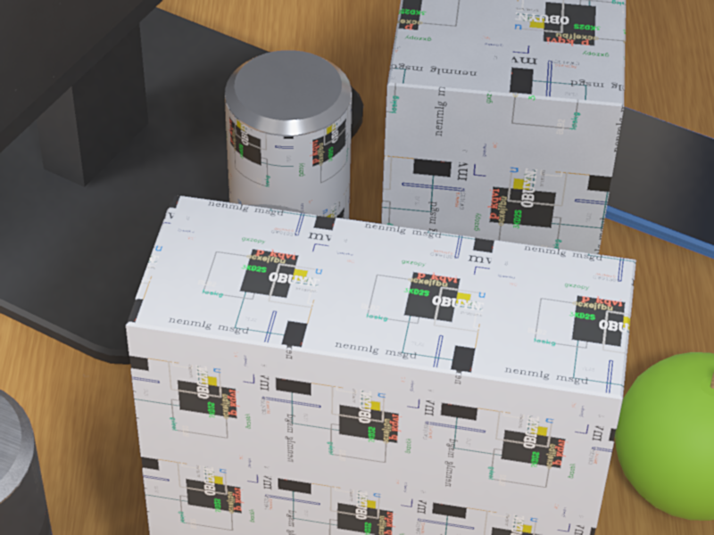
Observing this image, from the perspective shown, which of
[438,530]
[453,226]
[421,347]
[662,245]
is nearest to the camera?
[421,347]

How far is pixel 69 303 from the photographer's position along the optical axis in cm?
81.8

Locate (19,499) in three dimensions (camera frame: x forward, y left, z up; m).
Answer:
(0.619, 0.118, -0.081)

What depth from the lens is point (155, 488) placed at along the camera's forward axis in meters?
0.612

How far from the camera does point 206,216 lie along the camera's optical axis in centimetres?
58.4

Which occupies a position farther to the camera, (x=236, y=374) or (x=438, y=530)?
(x=438, y=530)

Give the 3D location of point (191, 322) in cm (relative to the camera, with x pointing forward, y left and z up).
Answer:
(55.1, 5.2, -1.7)

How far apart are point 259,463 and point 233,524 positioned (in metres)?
0.040

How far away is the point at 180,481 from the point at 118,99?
309 mm

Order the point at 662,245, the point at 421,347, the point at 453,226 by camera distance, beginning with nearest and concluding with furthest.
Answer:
the point at 421,347 < the point at 453,226 < the point at 662,245

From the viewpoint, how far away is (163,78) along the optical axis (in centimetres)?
92.8

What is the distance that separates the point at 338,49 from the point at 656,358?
0.867ft

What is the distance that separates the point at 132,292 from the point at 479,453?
0.979 ft

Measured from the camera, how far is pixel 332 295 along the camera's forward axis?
1.839 ft

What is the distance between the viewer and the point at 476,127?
0.687 meters

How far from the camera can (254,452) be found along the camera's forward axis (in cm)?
58.7

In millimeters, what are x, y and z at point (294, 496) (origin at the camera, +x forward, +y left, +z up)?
(601, 21, -78)

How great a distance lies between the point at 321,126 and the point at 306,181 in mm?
29

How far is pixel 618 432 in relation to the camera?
739 millimetres

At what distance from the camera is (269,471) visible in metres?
0.593

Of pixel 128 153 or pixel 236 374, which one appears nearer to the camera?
pixel 236 374

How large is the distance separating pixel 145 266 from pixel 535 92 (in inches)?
9.51

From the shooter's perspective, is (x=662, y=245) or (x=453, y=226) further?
(x=662, y=245)
